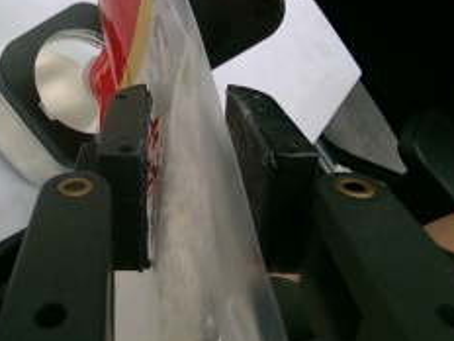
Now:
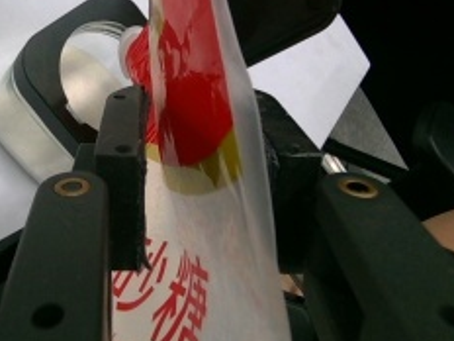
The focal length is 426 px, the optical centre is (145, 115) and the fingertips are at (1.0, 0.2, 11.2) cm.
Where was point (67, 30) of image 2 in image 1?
[42, 37]
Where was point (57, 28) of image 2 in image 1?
[34, 35]
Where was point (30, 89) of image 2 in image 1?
[7, 89]
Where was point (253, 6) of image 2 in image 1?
[210, 14]
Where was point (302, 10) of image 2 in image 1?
[251, 17]
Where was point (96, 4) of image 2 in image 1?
[71, 14]
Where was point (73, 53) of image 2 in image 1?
[56, 58]
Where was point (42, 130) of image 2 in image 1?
[21, 127]
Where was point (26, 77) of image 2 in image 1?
[4, 79]
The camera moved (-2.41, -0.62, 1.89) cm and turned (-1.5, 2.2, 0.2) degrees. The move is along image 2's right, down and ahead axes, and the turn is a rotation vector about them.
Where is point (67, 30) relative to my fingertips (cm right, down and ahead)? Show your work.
In image 1: (42, 37)
Lens distortion: small
With the camera's turn undone = (42, 37) rotated by (1.5, -2.2, -0.2) degrees = (24, 25)
Shift in x = 24 - 67 = -43 px
Pixels from centre = 24 - 145 = -121 px
Depth = (focal length × move right - pixels from centre × move ahead) / shift = (426 × (-2.41) - (-121) × 1.89) / (-43) = (-1026.66 - (-228.69)) / (-43) = -797.97 / (-43) = 18.6 cm
Right of the camera = (x - centre x) × depth / focal length = (67 - 145) × 18.6 / 426 = -3.4 cm
Down from the camera = (y - centre y) × depth / focal length = (30 - 115) × 18.6 / 426 = -3.7 cm
From the fingertips = (right, down, depth) - fingertips = (-3.4, -3.7, 18.6) - (1.0, 0.2, 11.2) = (-4.4, -3.9, 7.4) cm
Between the fingers? no
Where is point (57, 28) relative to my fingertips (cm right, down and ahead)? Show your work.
In image 1: (34, 35)
Lens distortion: small
With the camera's turn undone = (34, 35) rotated by (1.5, -2.2, -0.2) degrees = (15, 23)
Shift in x = 15 - 57 = -42 px
Pixels from centre = 15 - 145 = -130 px
Depth = (focal length × move right - pixels from centre × move ahead) / shift = (426 × (-2.41) - (-130) × 1.89) / (-42) = (-1026.66 - (-245.7)) / (-42) = -780.96 / (-42) = 18.6 cm
Right of the camera = (x - centre x) × depth / focal length = (57 - 145) × 18.6 / 426 = -3.8 cm
Down from the camera = (y - centre y) × depth / focal length = (28 - 115) × 18.6 / 426 = -3.8 cm
From the fingertips = (right, down, depth) - fingertips = (-3.8, -3.8, 18.6) - (1.0, 0.2, 11.2) = (-4.8, -4.0, 7.4) cm
Between the fingers? no
